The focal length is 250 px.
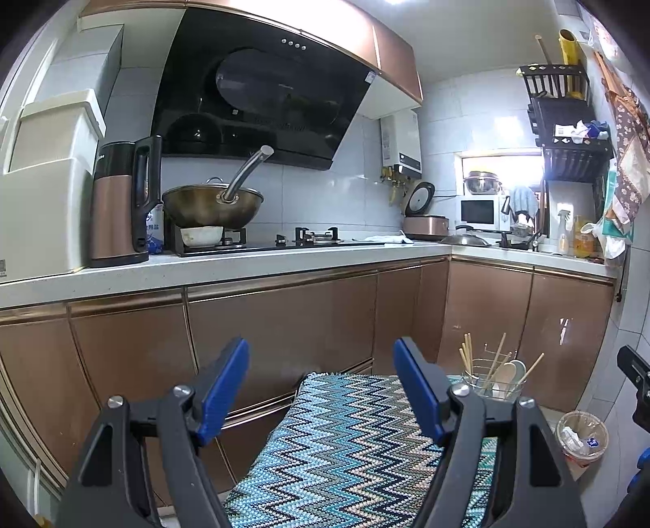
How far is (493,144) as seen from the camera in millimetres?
1265

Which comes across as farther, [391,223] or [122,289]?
[391,223]

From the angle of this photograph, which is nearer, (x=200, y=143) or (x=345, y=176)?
(x=200, y=143)

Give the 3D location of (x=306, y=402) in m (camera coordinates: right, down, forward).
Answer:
(-0.037, 0.305, 0.536)

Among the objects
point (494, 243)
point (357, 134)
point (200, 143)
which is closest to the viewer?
point (200, 143)

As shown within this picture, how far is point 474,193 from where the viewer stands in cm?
143.6

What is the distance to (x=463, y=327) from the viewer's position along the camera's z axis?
1.106 metres

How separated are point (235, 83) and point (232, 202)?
0.436 meters

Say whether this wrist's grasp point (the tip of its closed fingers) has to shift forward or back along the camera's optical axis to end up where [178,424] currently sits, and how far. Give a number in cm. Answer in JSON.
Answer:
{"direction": "back", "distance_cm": 6.8}

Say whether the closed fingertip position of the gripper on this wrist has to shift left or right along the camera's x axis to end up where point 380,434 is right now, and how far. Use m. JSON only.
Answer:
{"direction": "right", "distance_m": 0.118}

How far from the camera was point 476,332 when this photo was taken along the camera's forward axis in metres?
1.046

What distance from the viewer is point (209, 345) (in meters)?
0.470

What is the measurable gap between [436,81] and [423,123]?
44.1 cm

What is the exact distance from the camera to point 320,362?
0.677 m

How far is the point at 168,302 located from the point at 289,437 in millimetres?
353

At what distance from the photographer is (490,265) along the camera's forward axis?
38.27 inches

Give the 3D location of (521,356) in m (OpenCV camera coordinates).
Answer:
(0.941, 0.393, 0.849)

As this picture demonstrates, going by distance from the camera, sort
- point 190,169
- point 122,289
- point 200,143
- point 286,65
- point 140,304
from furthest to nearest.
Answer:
point 190,169 → point 200,143 → point 286,65 → point 140,304 → point 122,289

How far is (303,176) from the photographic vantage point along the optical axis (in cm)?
121.3

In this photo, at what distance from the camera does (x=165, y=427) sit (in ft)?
0.194

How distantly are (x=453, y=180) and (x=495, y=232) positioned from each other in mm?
502

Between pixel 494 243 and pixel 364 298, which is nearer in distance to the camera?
pixel 364 298

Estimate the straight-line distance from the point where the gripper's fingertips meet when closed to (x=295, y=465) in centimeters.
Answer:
37.5

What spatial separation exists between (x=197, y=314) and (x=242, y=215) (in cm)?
35.2

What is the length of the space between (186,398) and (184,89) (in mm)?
939

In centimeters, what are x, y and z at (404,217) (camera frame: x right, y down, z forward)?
(59.0, -39.5, 167.6)

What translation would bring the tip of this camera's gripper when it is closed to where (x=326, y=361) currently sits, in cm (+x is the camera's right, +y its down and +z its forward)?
(1.4, 22.0, 56.1)
